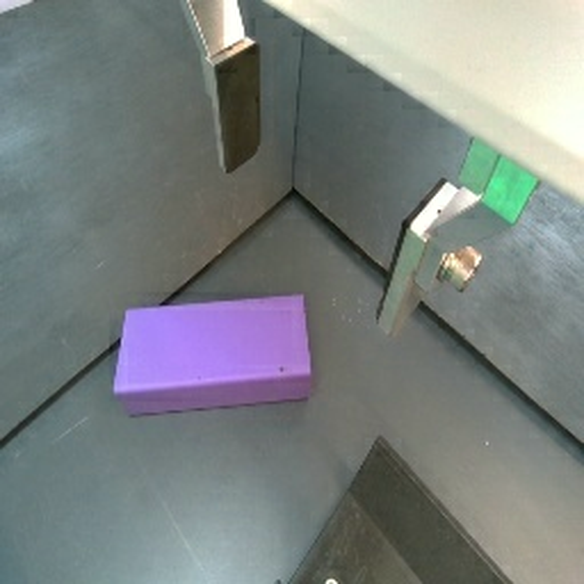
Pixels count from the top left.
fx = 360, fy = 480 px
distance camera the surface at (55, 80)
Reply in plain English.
From where the picture was taken, the surface at (55, 80) is about 28.7 centimeters away.

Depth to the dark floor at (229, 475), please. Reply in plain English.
The scene depth at the dark floor at (229, 475) is 27.2 centimeters.

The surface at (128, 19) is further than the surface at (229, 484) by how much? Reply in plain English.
From the viewpoint, the surface at (128, 19) is farther than the surface at (229, 484) by approximately 4.4 centimeters.

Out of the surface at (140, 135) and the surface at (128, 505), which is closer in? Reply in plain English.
Measured from the camera, the closer of the surface at (140, 135) and the surface at (128, 505) is the surface at (128, 505).

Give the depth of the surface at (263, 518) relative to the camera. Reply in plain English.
In this image, the depth of the surface at (263, 518) is roughly 25.9 centimeters.

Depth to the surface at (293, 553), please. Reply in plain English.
The camera is separated from the surface at (293, 553) by 24.8 centimeters.

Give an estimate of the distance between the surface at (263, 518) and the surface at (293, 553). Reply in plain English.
The direct distance between the surface at (263, 518) and the surface at (293, 553) works out to 2.7 centimeters.

